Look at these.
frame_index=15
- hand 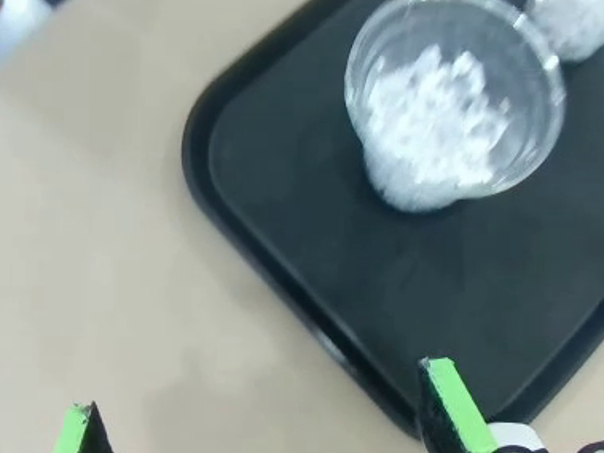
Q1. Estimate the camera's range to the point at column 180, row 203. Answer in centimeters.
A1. About 33.8 cm

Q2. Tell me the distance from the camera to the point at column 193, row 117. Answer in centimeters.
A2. About 33.3 cm

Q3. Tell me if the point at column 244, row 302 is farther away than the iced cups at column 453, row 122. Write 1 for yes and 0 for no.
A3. 1

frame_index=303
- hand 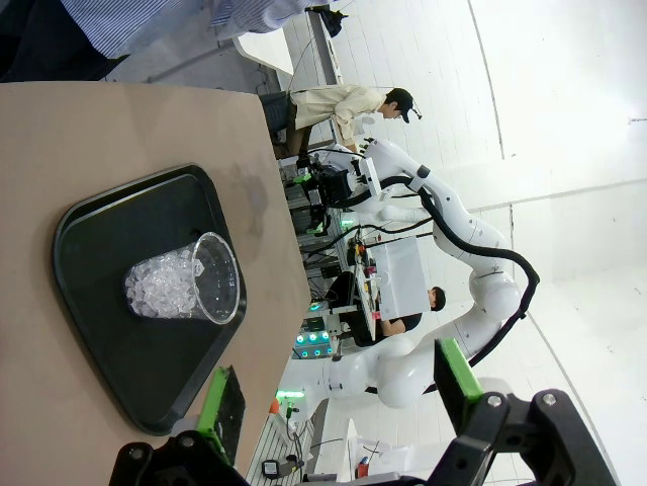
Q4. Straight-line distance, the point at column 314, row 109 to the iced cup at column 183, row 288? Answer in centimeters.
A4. About 221.9 cm

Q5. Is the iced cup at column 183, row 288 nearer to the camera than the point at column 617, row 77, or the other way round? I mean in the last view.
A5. The iced cup at column 183, row 288

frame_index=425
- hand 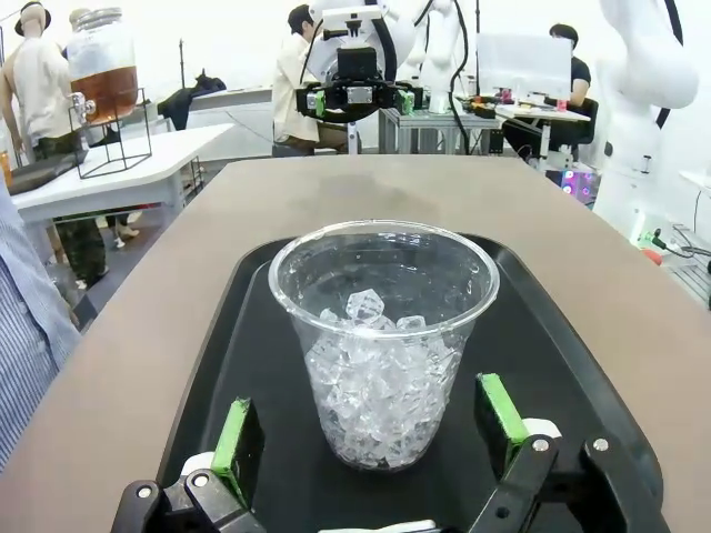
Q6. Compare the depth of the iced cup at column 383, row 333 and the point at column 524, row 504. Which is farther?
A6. The iced cup at column 383, row 333

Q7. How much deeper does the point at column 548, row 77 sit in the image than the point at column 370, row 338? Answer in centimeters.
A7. About 183.3 cm

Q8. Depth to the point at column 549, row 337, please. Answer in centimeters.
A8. About 29.2 cm

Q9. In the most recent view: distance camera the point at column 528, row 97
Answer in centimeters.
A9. About 214.5 cm

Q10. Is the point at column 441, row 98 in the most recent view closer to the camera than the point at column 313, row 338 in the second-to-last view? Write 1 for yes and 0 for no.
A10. 1

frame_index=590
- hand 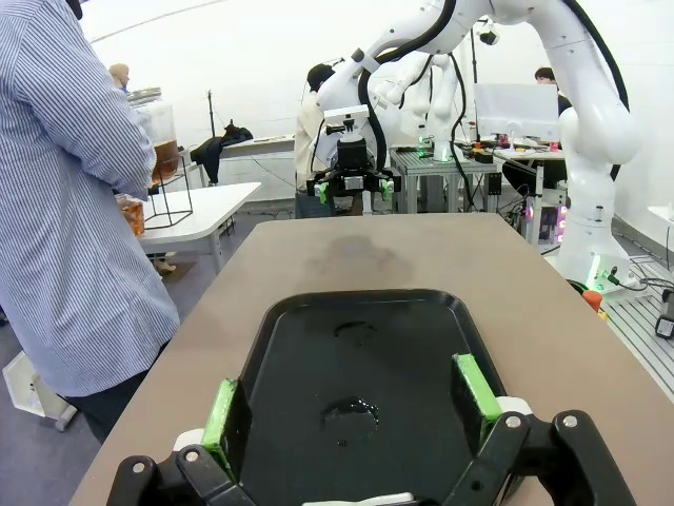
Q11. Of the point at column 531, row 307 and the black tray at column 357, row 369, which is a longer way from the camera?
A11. The point at column 531, row 307

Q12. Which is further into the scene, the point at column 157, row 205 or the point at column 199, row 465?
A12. The point at column 157, row 205

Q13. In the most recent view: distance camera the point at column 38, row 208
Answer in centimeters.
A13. About 35.9 cm

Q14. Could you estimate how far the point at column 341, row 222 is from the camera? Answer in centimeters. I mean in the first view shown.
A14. About 33.1 cm

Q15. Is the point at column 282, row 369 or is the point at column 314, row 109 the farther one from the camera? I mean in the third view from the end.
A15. The point at column 314, row 109

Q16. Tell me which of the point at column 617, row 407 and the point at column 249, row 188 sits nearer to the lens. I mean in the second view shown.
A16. The point at column 249, row 188

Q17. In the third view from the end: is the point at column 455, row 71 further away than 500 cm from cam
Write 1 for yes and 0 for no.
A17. 0

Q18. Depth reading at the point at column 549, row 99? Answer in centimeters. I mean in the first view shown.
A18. About 22.8 cm

